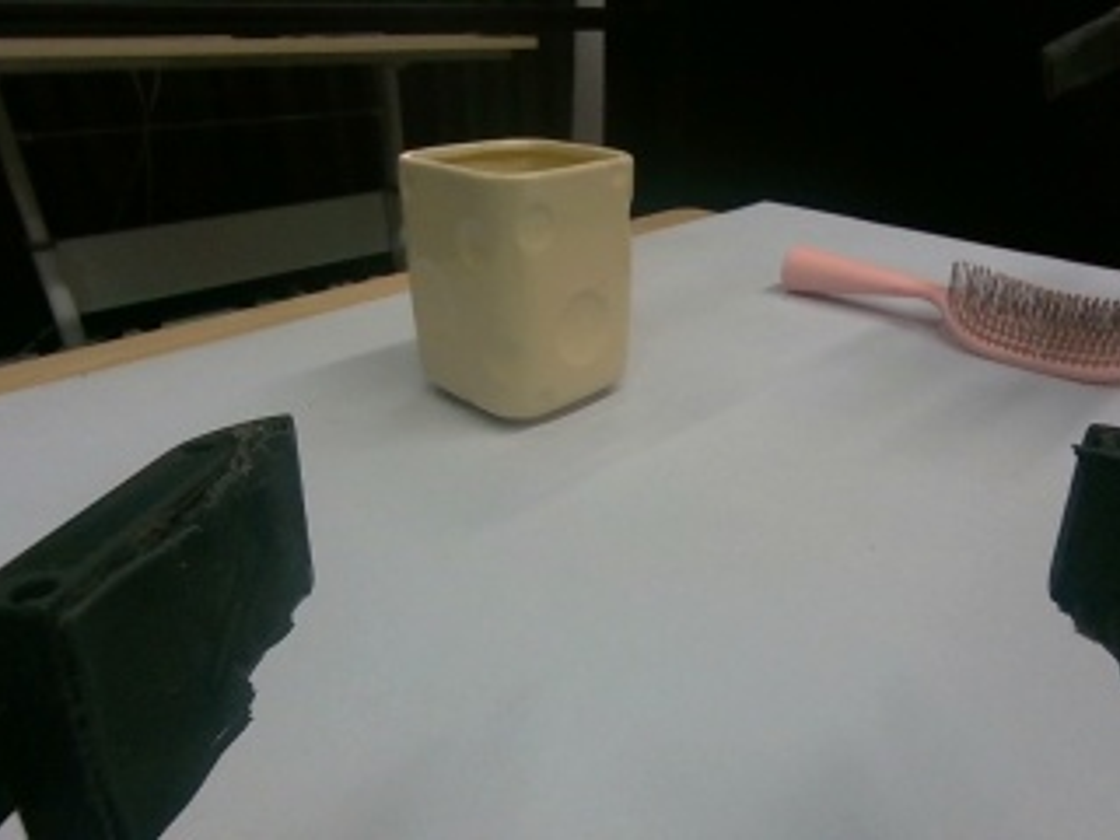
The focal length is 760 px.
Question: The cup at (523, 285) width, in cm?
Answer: 9.9 centimeters

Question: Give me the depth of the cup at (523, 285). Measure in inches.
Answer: 12.0 inches

